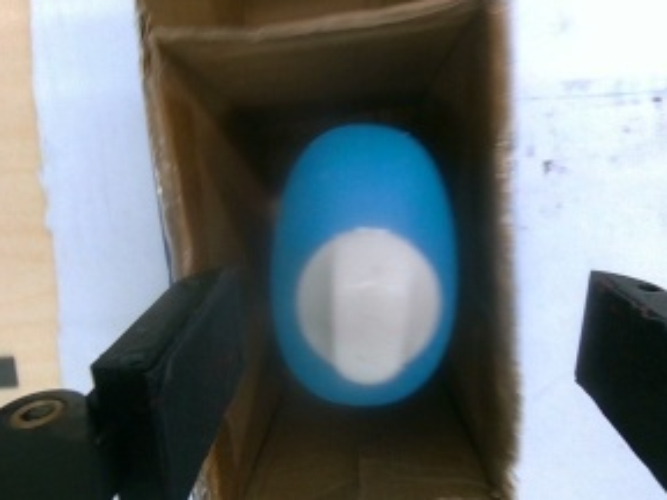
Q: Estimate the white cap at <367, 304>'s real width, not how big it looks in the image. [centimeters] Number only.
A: 3.8
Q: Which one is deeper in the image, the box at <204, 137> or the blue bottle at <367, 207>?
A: box
